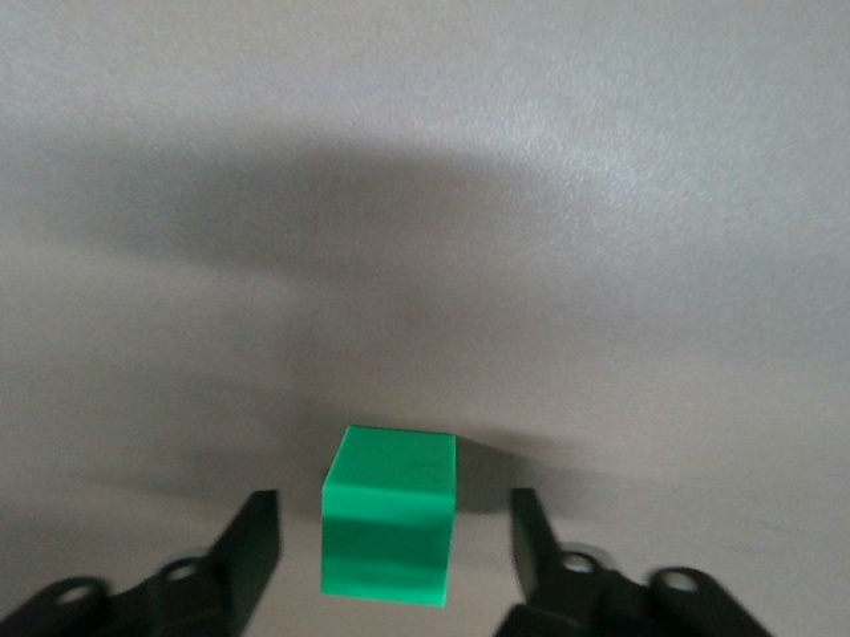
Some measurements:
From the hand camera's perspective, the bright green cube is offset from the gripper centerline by 21 mm up.
